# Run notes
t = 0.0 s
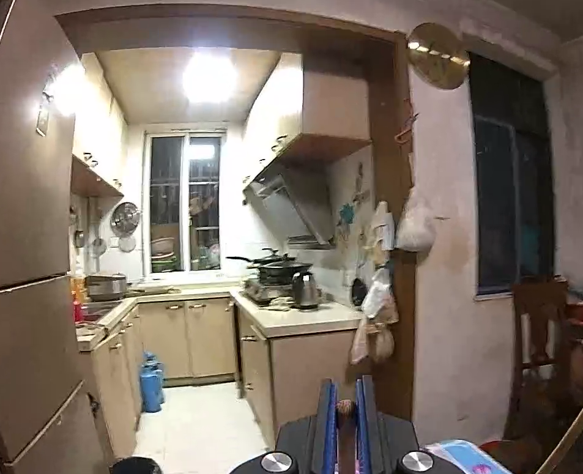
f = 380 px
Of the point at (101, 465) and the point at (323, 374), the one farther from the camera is the point at (323, 374).
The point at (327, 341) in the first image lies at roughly 1.72 meters from the camera.
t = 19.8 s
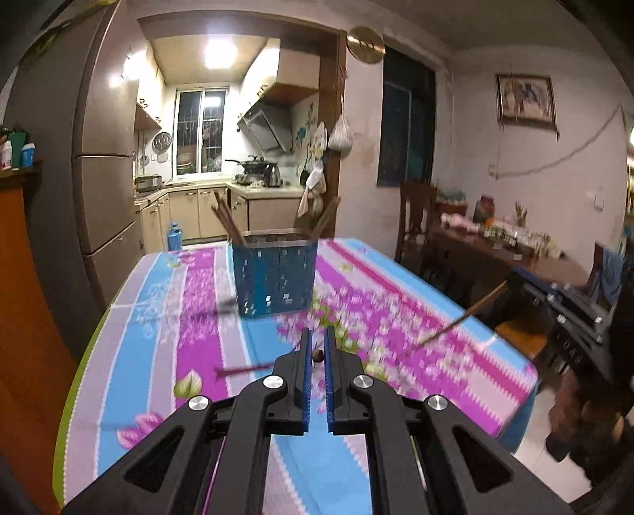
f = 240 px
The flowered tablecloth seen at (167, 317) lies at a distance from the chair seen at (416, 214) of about 2.12 meters.
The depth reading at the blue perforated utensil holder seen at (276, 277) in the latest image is 0.42 meters.
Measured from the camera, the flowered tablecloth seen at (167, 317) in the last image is 0.40 meters away.
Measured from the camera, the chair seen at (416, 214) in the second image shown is 2.04 meters away.
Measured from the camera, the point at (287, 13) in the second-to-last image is 1.40 meters away.
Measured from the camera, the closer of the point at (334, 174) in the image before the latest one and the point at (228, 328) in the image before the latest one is the point at (334, 174) in the image before the latest one.
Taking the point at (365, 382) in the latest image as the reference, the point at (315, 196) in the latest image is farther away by 1.62 meters.
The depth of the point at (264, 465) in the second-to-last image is 0.08 meters.
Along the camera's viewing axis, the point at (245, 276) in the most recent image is 0.40 meters out.
